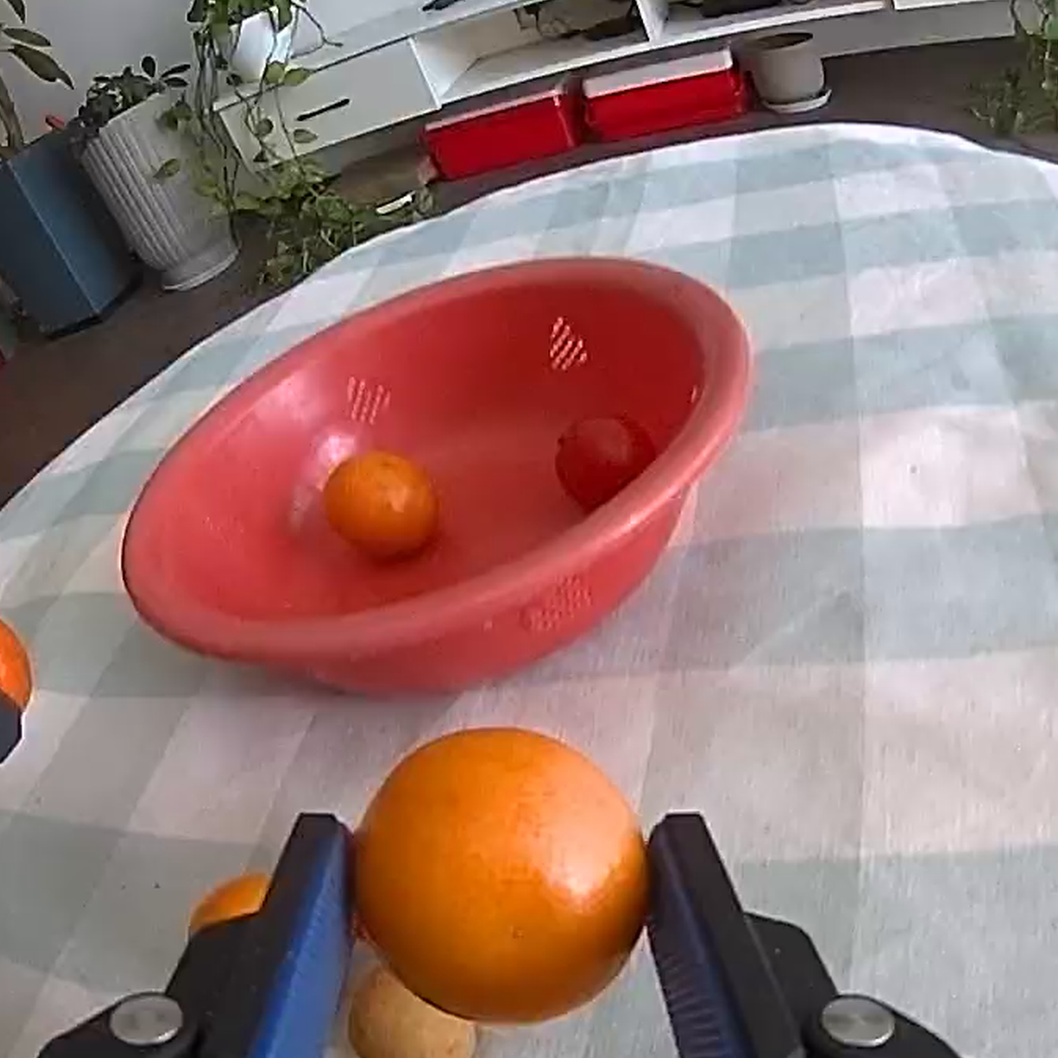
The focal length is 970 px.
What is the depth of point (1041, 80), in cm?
144.3
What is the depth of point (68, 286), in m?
2.38
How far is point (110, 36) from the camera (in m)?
2.15
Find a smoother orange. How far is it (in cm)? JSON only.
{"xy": [500, 873], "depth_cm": 10.6}
